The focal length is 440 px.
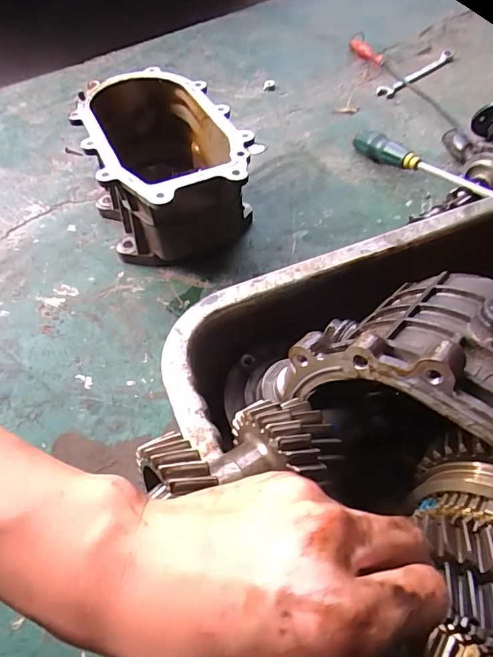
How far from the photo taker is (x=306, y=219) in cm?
59.3

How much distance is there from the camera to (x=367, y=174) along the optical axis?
25.86 inches

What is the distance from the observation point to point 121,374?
0.45m

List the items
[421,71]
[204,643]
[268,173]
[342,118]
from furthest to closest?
[421,71] > [342,118] > [268,173] > [204,643]

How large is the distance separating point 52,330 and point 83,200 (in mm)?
229

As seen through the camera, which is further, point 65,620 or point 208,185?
point 208,185

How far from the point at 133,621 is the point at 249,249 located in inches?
18.12

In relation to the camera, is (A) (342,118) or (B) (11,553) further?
(A) (342,118)

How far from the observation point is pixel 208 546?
151 mm

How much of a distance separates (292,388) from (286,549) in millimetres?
149

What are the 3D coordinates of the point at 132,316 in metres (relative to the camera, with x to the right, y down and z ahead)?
(-0.128, -0.014, 0.497)

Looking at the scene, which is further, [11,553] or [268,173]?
[268,173]

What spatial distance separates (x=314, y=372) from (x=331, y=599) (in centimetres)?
14.9

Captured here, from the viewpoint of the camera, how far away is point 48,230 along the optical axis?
0.59 m

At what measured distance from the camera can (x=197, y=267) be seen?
545 mm

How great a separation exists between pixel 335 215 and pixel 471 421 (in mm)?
427

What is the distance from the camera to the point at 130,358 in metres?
0.46

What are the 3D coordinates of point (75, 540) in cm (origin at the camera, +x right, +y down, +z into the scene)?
(-5.9, 7.4, 15.3)

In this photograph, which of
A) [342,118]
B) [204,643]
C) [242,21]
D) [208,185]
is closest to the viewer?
[204,643]

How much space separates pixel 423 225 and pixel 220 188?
205mm

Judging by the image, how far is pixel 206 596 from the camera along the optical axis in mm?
140

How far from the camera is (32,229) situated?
58.8 centimetres

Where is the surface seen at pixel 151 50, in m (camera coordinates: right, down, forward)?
(-0.199, -0.585, 0.926)
